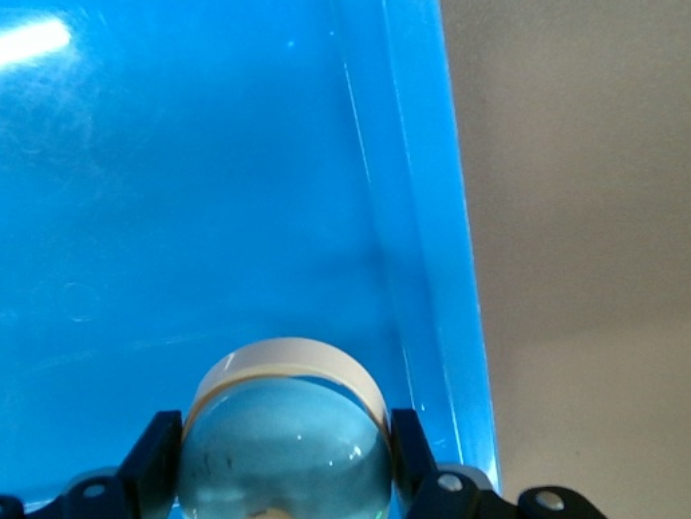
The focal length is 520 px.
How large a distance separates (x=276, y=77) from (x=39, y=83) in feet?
0.242

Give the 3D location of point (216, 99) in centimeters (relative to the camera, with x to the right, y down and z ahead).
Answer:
(-4.0, -4.9, 15.7)

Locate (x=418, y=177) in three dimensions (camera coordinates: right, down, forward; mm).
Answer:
(20, -22, 143)

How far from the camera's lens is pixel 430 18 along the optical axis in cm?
12.6

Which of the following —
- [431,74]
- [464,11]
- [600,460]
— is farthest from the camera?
[600,460]

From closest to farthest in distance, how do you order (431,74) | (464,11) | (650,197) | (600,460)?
1. (431,74)
2. (464,11)
3. (650,197)
4. (600,460)

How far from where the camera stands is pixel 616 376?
0.710 feet

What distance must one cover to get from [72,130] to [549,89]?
15.3cm

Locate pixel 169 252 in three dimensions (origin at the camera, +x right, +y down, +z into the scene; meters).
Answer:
(-0.062, -0.002, 0.179)

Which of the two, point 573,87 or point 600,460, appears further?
point 600,460

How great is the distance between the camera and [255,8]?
14.7 centimetres

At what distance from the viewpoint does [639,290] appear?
20.0 centimetres

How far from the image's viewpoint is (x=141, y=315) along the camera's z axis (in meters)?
0.190

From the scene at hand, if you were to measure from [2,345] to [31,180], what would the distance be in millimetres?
71

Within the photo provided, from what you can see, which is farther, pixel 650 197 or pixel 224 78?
pixel 650 197

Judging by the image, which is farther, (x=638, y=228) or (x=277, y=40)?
(x=638, y=228)

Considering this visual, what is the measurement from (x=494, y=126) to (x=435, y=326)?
6.7cm

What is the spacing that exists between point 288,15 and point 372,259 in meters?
0.083

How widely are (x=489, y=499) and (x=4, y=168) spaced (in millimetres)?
172

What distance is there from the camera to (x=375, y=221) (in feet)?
0.579

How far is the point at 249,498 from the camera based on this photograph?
0.126 meters

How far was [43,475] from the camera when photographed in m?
0.222

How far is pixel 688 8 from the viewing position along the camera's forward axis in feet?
0.520
